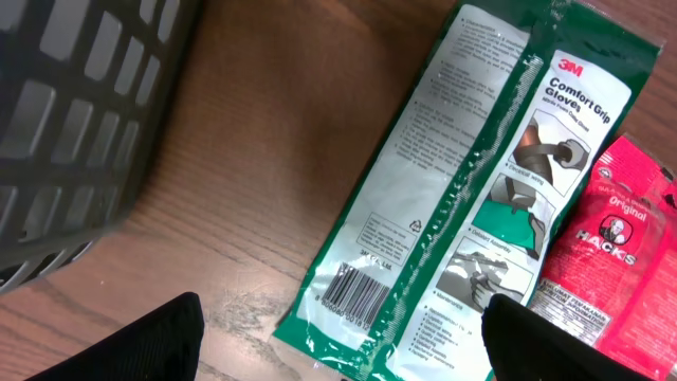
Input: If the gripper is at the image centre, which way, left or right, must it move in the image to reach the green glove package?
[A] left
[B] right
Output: B
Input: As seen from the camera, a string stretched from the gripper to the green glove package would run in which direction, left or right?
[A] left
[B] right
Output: B
